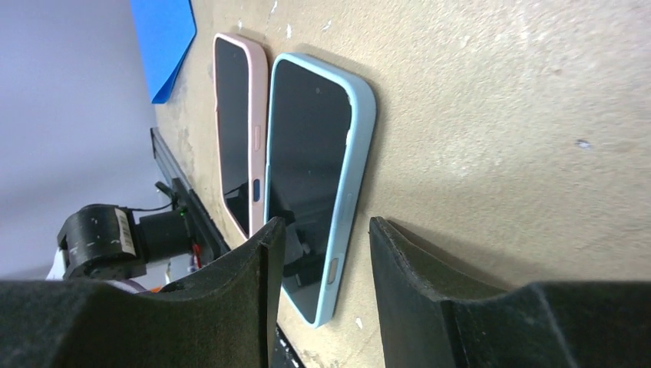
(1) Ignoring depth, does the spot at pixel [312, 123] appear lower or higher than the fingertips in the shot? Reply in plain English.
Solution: The spot at pixel [312, 123] is higher in the shot.
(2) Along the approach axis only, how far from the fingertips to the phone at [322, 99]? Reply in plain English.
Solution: It's 4.2 centimetres.
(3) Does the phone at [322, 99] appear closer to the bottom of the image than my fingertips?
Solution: No.
